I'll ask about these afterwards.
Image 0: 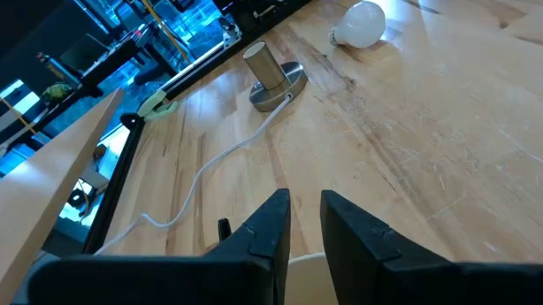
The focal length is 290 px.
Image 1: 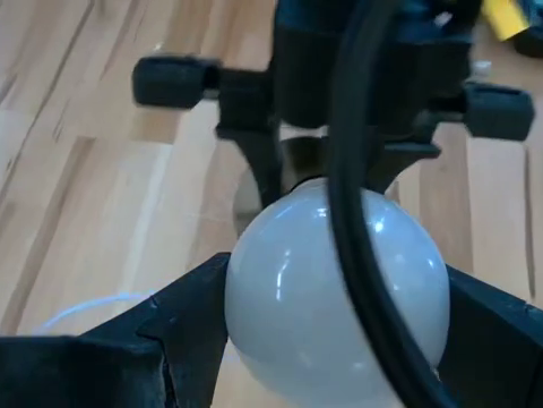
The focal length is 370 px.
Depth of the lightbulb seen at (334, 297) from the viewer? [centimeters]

7.7 centimeters

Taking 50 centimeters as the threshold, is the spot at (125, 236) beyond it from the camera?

Nope

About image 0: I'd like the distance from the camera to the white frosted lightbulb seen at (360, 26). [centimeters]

38.1 centimeters

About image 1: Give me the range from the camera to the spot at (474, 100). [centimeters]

16.0 centimeters

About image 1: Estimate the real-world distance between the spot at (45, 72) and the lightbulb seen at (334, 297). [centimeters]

39.2 centimeters

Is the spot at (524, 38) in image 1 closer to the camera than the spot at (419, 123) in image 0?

Nope

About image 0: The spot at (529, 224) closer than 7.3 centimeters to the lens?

Nope

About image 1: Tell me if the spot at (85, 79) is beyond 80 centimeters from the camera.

Nope

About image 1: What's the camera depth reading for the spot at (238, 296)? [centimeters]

8.6 centimeters

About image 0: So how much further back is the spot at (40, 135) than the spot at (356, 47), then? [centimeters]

174.3 centimeters

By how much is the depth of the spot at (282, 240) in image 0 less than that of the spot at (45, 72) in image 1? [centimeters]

28.5 centimeters

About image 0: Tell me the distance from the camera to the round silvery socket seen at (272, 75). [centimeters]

41.8 centimeters

